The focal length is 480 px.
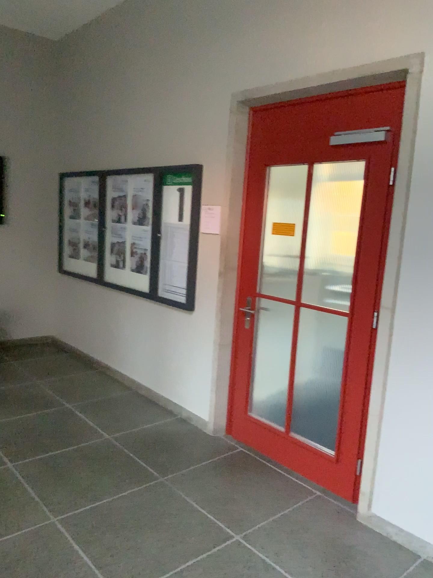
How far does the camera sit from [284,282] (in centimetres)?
410

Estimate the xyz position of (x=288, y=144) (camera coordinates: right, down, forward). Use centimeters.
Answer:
(47, -89, 308)

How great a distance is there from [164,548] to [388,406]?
1334 millimetres

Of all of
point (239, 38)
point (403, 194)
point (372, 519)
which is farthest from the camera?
point (239, 38)

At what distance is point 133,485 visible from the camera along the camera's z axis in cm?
285

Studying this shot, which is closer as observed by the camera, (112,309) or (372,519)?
(372,519)

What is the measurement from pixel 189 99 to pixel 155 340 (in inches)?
78.7

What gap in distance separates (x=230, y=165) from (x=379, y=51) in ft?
3.93

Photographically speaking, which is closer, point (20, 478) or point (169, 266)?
point (20, 478)

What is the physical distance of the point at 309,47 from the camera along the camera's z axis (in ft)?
9.31

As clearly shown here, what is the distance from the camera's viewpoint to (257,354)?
356 centimetres

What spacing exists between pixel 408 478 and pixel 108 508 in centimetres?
160

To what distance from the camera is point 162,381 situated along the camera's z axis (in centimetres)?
413

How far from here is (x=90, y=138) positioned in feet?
16.1

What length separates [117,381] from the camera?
4.54 metres

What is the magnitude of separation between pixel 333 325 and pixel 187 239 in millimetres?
1299

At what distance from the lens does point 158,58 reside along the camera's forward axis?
13.1ft

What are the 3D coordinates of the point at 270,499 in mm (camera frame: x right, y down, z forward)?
(320, 1257, 2793)

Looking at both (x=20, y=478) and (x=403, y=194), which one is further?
(x=20, y=478)

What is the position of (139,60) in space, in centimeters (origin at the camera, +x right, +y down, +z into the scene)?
(-66, -194, 420)

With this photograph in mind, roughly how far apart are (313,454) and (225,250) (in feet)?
4.81

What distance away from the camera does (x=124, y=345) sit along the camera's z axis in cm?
455

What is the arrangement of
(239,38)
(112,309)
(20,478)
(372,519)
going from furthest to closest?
(112,309)
(239,38)
(20,478)
(372,519)
